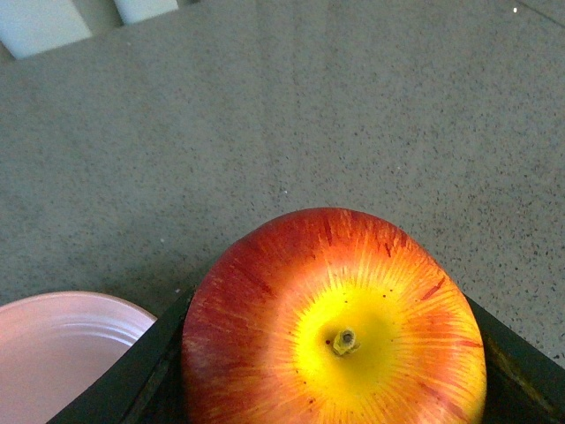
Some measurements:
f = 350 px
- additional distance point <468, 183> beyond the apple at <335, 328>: 21.8 cm
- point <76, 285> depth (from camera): 24.9 cm
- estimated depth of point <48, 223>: 27.8 cm
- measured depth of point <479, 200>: 27.9 cm
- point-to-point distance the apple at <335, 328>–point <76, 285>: 24.0 cm
